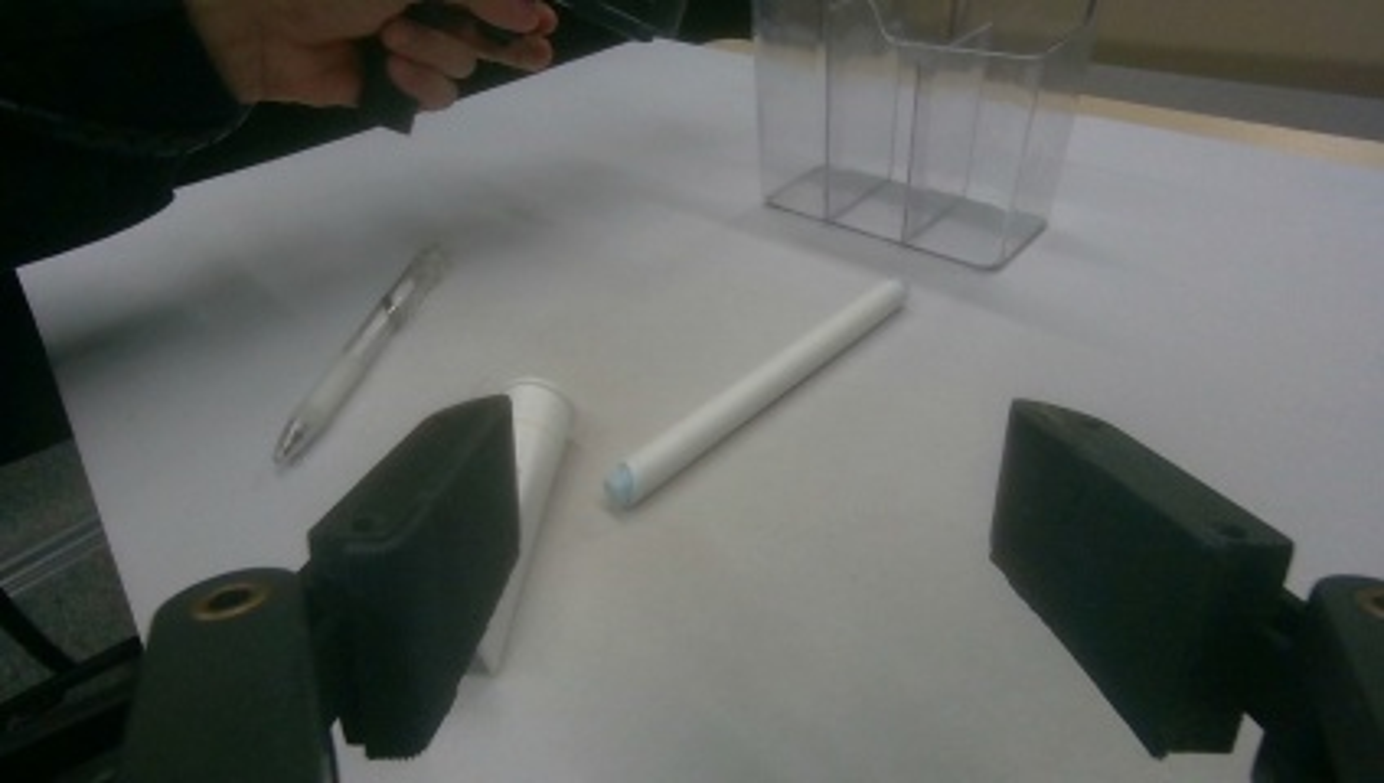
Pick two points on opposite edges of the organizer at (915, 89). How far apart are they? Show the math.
Actual size ≈ 13.1 cm
Edge pixels: (762, 133), (1069, 133)
Apparent size = 1069 − 762 = 307 px
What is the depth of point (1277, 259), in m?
0.287
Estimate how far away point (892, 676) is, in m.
0.168
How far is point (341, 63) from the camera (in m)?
0.319
